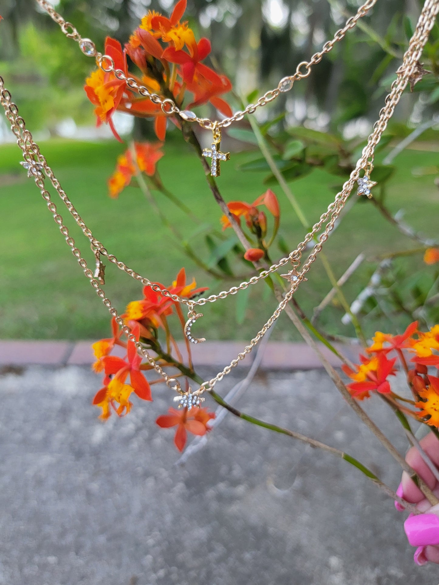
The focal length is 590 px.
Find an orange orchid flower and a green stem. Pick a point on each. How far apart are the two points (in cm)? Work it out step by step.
Orange orchid flower: at (108, 86), depth ≈ 21.1 cm
Green stem: at (312, 444), depth ≈ 24.1 cm
Offset in the image plane ≈ 15.8 cm
Depth offset = 24.1 − 21.1 = 3.0 cm
Total distance = √(offset in the image plane² + depth offset²) = √(15.8² + 3.0²) = 16.1 cm
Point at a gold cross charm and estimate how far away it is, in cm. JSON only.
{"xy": [216, 152], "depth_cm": 22.1}
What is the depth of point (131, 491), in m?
0.357
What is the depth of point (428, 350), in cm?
21.7
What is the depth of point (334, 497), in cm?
35.1
